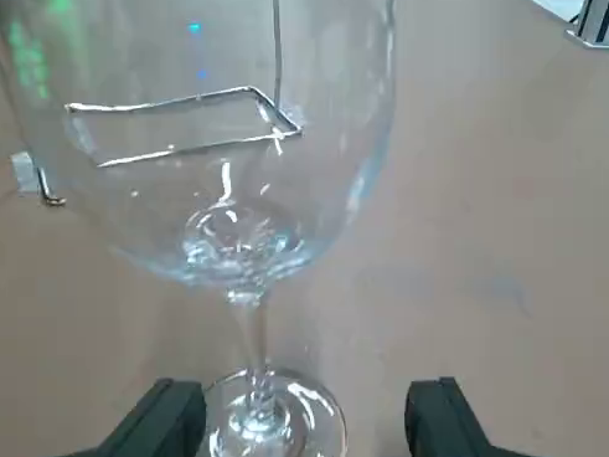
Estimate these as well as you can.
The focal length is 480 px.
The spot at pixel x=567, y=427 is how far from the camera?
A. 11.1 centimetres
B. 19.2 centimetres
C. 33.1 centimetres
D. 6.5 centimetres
B. 19.2 centimetres
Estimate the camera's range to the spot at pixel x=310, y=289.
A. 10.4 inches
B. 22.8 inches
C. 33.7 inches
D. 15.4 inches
A. 10.4 inches
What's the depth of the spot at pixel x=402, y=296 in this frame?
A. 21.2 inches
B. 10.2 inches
B. 10.2 inches
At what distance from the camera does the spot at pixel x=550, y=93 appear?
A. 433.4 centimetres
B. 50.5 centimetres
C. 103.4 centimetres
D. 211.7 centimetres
B. 50.5 centimetres
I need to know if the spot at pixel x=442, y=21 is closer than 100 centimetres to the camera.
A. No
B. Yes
B. Yes
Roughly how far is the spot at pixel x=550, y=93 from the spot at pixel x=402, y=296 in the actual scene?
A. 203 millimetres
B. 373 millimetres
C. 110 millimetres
B. 373 millimetres
